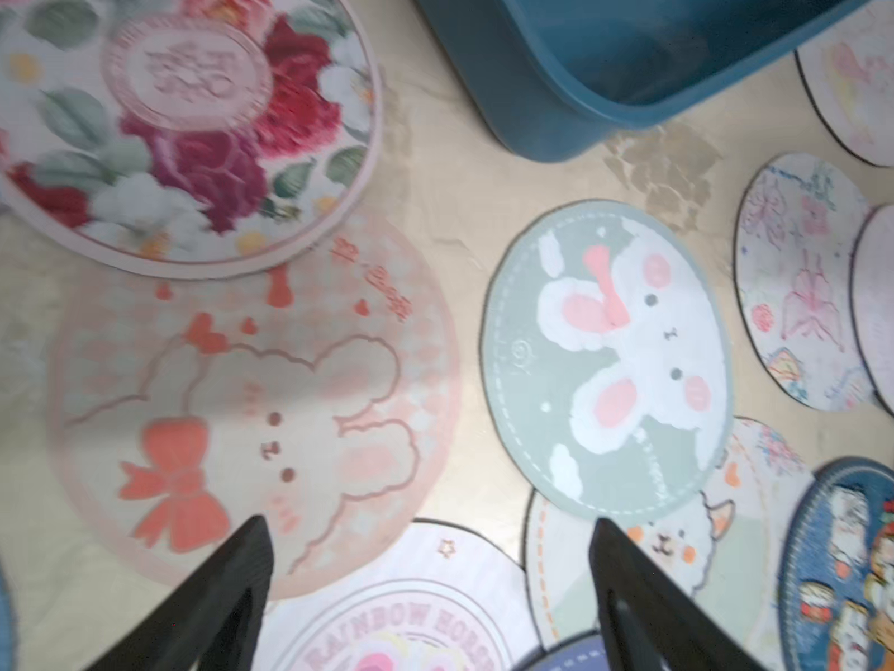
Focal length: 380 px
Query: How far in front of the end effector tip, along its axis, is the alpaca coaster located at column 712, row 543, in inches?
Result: 3.5
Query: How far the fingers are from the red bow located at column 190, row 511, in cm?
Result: 12.9
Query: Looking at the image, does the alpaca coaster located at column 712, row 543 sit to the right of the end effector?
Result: Yes.
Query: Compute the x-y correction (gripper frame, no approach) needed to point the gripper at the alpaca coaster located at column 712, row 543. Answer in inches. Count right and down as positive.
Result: [6.5, 5.1]
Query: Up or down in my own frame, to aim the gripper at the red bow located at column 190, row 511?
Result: down
